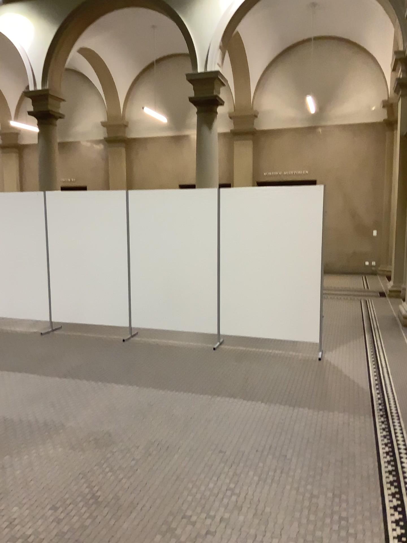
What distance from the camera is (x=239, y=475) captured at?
109 inches

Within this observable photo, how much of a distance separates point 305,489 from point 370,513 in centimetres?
37

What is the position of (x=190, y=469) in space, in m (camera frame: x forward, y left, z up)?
(2.85, 0.07, -1.28)

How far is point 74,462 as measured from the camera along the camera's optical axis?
292 cm

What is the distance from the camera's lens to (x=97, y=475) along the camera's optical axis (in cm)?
277

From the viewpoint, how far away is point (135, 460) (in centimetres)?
294

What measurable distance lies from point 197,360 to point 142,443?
5.46 ft

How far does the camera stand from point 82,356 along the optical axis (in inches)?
190

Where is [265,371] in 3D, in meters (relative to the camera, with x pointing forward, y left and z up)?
(4.50, -0.62, -1.05)

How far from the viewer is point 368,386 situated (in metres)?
4.12

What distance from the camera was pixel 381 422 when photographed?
3.47 m

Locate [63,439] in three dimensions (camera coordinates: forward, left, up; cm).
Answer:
(322, 99, -123)

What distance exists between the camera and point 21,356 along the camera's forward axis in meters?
4.81

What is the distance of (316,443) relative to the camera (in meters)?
3.16

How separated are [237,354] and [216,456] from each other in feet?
6.49
